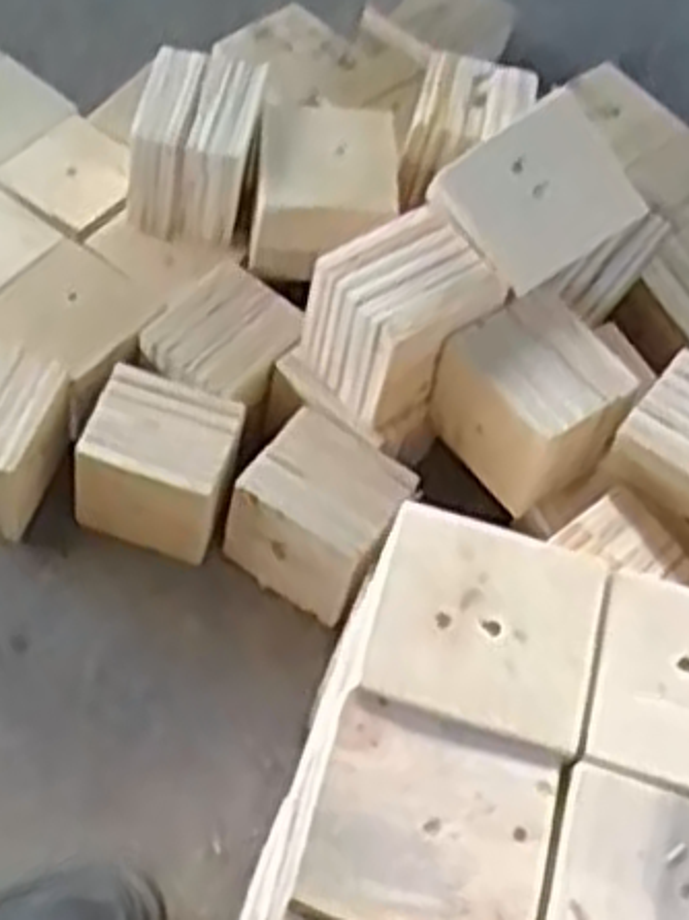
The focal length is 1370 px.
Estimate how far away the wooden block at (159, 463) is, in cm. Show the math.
Opposite edges: (179, 383), (125, 542)
Actual size ≈ 11.0 cm
Size in pixels = √((179 - 125)² + (542 - 383)²) = 168 px
Distance = focal length · actual size / size in pixels = 1370 · 11.0 / 168 = 89.7 cm
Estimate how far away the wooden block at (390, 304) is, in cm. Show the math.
Opposite edges: (317, 377), (467, 238)
Actual size ≈ 13.0 cm
Size in pixels = √((467 - 317)² + (377 - 238)²) = 205 px
Distance = focal length · actual size / size in pixels = 1370 · 13.0 / 205 = 86.9 cm
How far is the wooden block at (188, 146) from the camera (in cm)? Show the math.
Opposite edges: (209, 54), (169, 239)
Actual size ≈ 13.4 cm
Size in pixels = √((209 - 169)² + (239 - 54)²) = 189 px
Distance = focal length · actual size / size in pixels = 1370 · 13.4 / 189 = 97.1 cm
